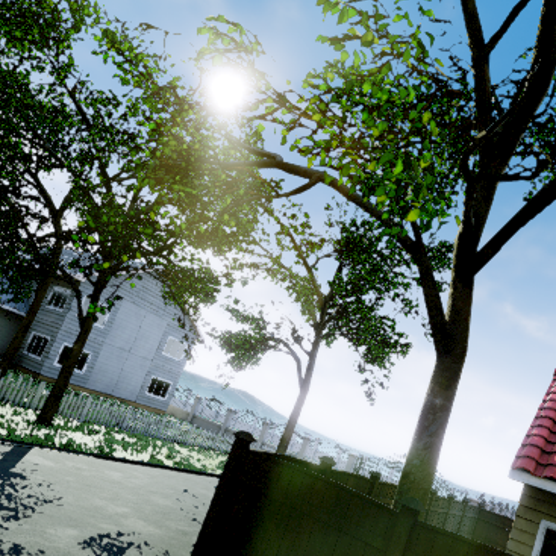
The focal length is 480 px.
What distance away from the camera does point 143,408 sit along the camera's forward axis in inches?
1312

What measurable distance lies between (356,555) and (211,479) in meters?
12.0

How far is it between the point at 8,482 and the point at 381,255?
21.2 meters

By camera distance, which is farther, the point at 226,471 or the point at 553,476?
the point at 553,476

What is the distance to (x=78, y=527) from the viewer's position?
761 cm

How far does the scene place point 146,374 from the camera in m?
33.3

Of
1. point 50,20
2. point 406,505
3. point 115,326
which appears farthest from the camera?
point 115,326

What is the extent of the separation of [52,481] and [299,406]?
1733 centimetres

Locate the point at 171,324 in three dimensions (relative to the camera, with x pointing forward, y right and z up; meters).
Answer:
(34.65, -7.42, -3.56)

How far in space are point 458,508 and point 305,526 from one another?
16055mm

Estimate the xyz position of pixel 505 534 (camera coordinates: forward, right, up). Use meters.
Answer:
(21.59, 11.20, -12.61)

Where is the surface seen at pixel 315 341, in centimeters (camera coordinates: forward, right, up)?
(2559, 206, -353)

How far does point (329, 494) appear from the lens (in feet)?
20.9

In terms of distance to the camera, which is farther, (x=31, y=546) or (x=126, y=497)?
(x=126, y=497)

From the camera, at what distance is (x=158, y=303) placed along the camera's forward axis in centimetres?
3357

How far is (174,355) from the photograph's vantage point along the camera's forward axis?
35.2 m

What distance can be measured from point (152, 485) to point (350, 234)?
1515 cm

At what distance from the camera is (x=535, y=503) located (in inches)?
380

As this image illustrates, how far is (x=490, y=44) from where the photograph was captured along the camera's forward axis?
10472 millimetres

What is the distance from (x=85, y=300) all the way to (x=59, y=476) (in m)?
20.4

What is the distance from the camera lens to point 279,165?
12132 mm

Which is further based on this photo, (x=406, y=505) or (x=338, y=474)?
(x=338, y=474)

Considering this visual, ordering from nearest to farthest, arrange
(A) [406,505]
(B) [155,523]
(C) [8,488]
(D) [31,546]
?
(A) [406,505], (D) [31,546], (C) [8,488], (B) [155,523]
